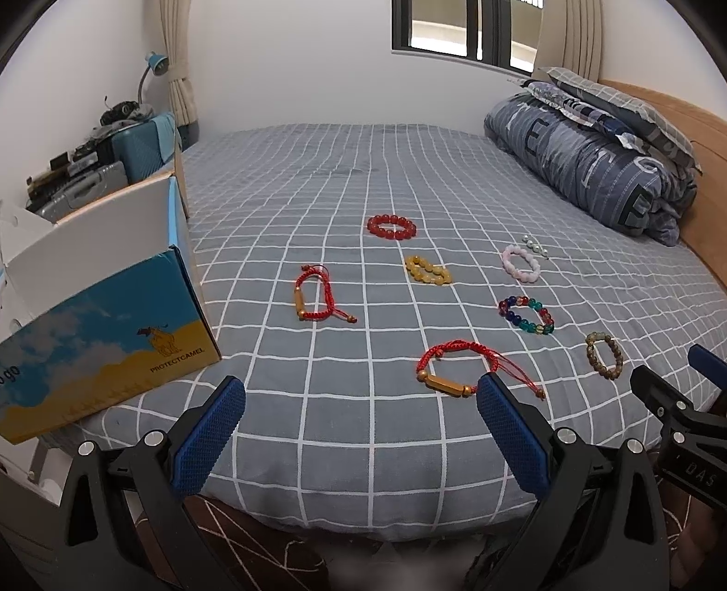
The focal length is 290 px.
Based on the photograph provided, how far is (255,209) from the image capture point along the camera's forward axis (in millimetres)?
491

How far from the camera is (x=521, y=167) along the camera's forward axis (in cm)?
90.0

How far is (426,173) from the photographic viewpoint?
742mm

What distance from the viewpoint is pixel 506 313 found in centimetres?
27.5

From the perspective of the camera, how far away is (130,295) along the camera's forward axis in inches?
5.66

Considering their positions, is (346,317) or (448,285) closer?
(346,317)

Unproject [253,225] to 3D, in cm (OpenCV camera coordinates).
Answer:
(-17.5, -11.3, 42.5)

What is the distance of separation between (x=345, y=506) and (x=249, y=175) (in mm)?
802

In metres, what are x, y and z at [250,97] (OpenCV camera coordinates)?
(-0.521, -0.928, 1.017)

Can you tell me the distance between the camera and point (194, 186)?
666 mm

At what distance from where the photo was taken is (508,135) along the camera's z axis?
0.925m

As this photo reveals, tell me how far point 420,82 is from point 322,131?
1.635ft

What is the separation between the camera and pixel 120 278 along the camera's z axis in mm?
133

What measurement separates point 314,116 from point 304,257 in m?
1.086

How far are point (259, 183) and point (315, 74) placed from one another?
77.6 cm

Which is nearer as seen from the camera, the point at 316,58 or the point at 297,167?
the point at 297,167

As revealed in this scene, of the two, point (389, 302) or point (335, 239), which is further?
point (335, 239)
